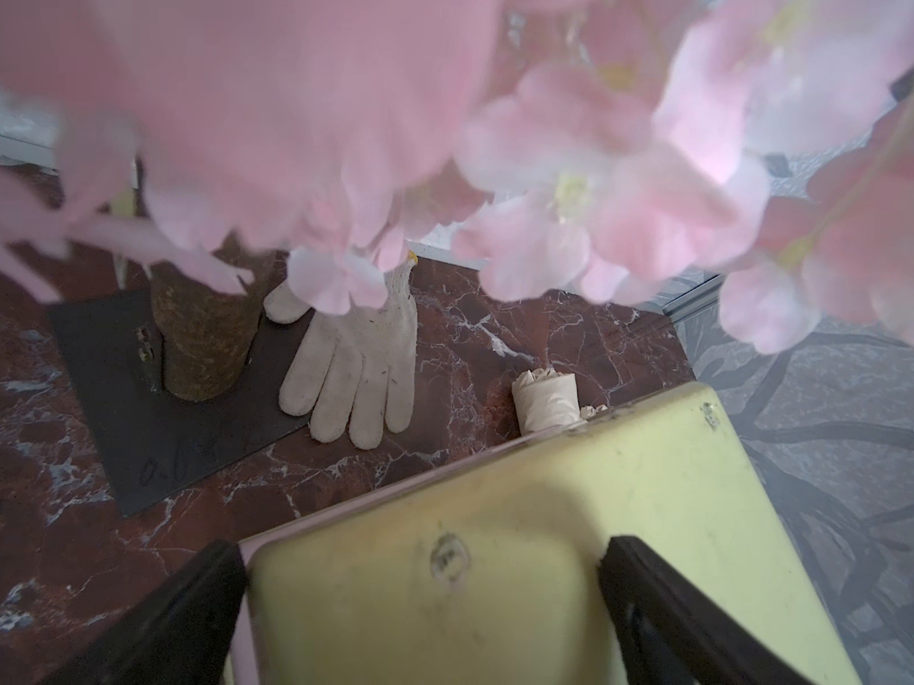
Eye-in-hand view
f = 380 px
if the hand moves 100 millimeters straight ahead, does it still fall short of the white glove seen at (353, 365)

yes

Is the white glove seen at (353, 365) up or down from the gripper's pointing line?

down

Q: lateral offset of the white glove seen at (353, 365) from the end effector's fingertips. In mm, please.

left: 61 millimeters

